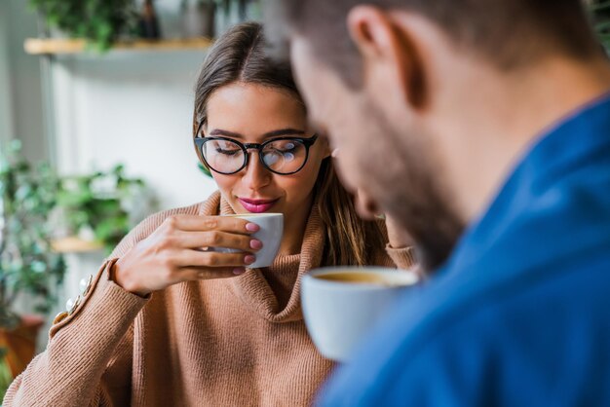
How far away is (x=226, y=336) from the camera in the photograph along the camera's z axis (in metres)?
1.45

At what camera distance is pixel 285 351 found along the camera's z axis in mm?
1428

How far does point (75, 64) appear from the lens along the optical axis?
12.4ft

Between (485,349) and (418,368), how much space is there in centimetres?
4

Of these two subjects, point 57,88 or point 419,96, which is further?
point 57,88

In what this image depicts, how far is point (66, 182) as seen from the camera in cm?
375

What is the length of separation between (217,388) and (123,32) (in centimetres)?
249

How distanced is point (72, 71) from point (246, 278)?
2702 millimetres

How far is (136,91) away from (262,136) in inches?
101

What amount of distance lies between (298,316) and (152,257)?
329 millimetres

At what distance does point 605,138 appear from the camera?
477 millimetres

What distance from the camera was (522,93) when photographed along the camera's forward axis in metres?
0.50

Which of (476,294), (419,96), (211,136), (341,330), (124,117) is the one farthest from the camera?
(124,117)

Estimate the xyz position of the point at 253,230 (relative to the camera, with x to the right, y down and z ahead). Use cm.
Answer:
(-8, 4, 116)

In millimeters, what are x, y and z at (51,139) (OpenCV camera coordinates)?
(-1265, -318, 3818)

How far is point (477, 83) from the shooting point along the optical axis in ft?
1.66

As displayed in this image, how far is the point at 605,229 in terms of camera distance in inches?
17.7

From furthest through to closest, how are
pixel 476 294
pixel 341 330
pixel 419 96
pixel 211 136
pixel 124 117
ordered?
pixel 124 117 > pixel 211 136 > pixel 341 330 > pixel 419 96 > pixel 476 294

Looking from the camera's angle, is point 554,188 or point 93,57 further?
point 93,57

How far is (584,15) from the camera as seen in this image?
557 mm

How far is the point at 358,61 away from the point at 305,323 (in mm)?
933

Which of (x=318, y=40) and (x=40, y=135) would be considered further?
(x=40, y=135)

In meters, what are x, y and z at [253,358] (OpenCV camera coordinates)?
(-0.10, 0.29, 1.44)
